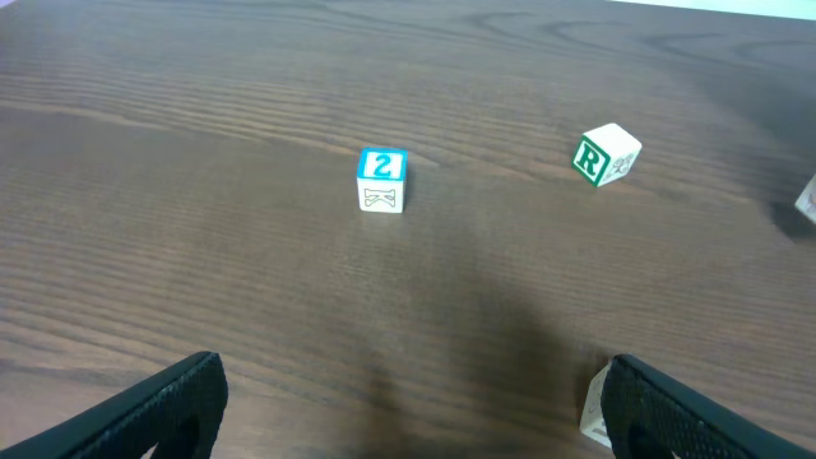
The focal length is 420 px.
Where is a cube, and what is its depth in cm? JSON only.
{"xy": [607, 152], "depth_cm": 28.1}
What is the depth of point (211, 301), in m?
0.234
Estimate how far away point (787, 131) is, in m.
0.352
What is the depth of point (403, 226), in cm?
27.3
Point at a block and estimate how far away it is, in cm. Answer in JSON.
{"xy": [593, 426], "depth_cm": 18.9}
